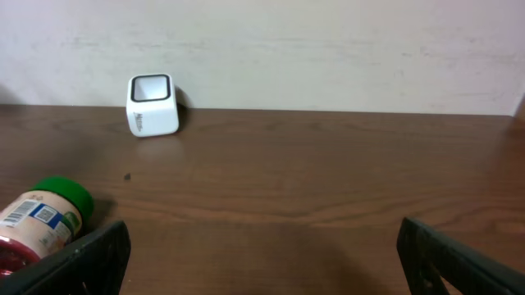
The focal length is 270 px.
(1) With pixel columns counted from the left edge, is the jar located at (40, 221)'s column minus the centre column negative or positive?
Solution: negative
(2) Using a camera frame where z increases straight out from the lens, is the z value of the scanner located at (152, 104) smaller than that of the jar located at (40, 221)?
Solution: no
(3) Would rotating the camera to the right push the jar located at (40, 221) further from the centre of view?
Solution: yes
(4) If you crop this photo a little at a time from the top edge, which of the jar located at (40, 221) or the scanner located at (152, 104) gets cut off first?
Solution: the scanner
